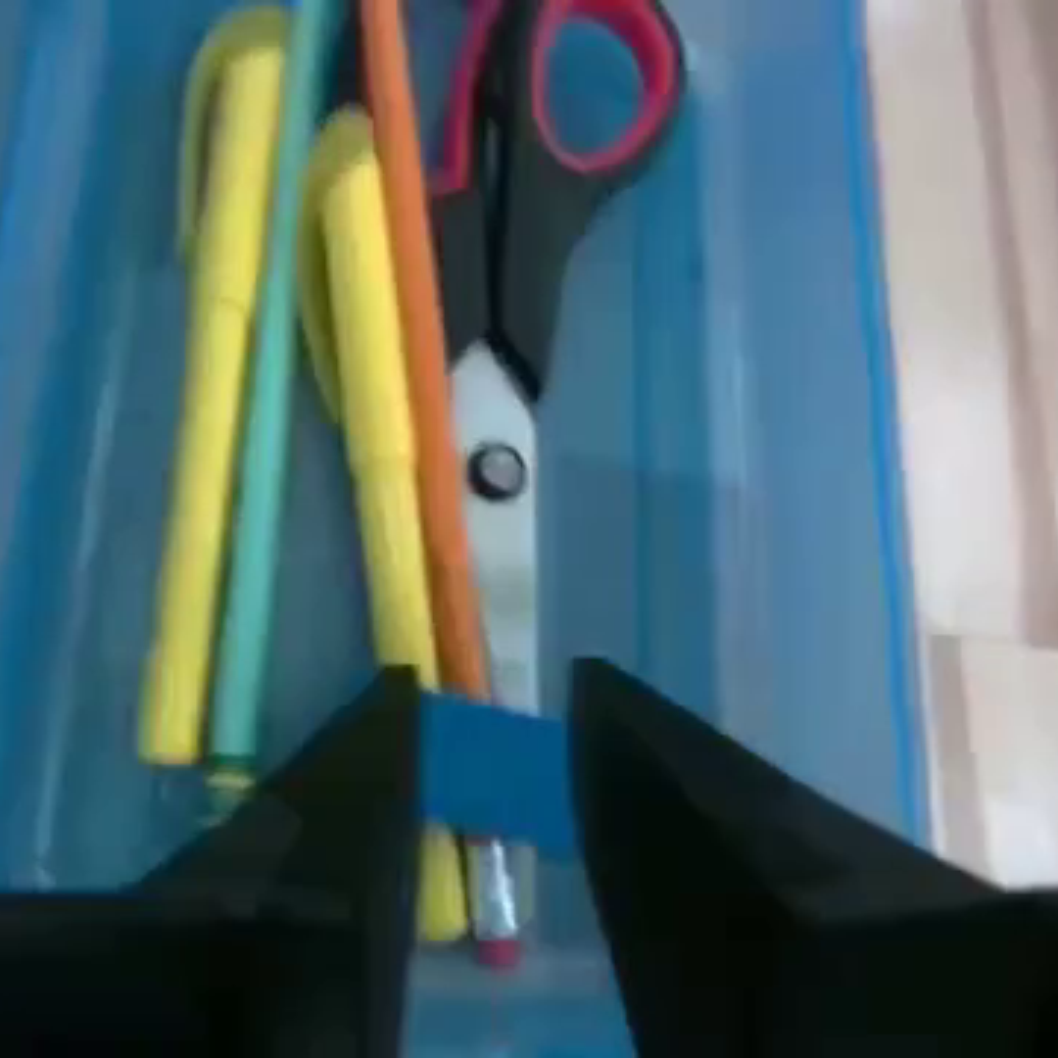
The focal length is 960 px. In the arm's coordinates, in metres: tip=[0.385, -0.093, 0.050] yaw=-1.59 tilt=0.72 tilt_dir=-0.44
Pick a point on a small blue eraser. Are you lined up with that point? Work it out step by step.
Small blue eraser: pixel (483, 756)
Going straight down, the gripper lands at: (356, 745)
Gap right in the picture ≈ 0.016 m
Gap up in the picture ≈ -0.003 m
Picture right, in the arm's axes = (cos(yaw), sin(yaw)) = (cos(-1.59), sin(-1.59)) = (-0.019, -1.000)
Picture up, in the arm's axes = (-sin(yaw), cos(yaw)) = (1.000, -0.019)
Move = gap right × picture right + gap up × picture up = 0.016 × (-0.019, -1.000) + (-0.003) × (1.000, -0.019) = (-0.003, -0.016) m
Goal = tip + move = (0.385, -0.093) + (-0.003, -0.016) = (0.382, -0.109) m
Length of the move = √((-0.003)² + (-0.016)²) = 0.016 m
Lined up (within 0.02 m)? 0.016 < 0.02, so yes
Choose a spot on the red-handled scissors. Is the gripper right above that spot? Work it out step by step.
Red-handled scissors: pixel (521, 204)
Going straight down, the gripper lands at: (356, 745)
Gap right in the picture ≈ 0.026 m
Gap up in the picture ≈ 0.101 m
Picture right, in the arm's axes = (cos(yaw), sin(yaw)) = (cos(-1.59), sin(-1.59)) = (-0.019, -1.000)
Picture up, in the arm's axes = (-sin(yaw), cos(yaw)) = (1.000, -0.019)
Move = gap right × picture right + gap up × picture up = 0.026 × (-0.019, -1.000) + 0.101 × (1.000, -0.019) = (0.101, -0.028) m
Goal = tip + move = (0.385, -0.093) + (0.101, -0.028) = (0.486, -0.121) m
Length of the move = √(0.101² + (-0.028)²) = 0.105 m
Lined up (within 0.02 m)? 0.105 ≥ 0.02, so no
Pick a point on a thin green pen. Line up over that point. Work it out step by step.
Thin green pen: pixel (280, 324)
Going straight down, the gripper lands at: (356, 745)
Gap right in the picture ≈ -0.018 m
Gap up in the picture ≈ 0.070 m
Picture right, in the arm's axes = (cos(yaw), sin(yaw)) = (cos(-1.59), sin(-1.59)) = (-0.019, -1.000)
Picture up, in the arm's axes = (-sin(yaw), cos(yaw)) = (1.000, -0.019)
Move = gap right × picture right + gap up × picture up = -0.018 × (-0.019, -1.000) + 0.070 × (1.000, -0.019) = (0.070, 0.017) m
Goal = tip + move = (0.385, -0.093) + (0.070, 0.017) = (0.455, -0.076) m
Length of the move = √(0.070² + 0.017²) = 0.072 m
Lined up already (within 0.02 m)? 0.072 ≥ 0.02, so no
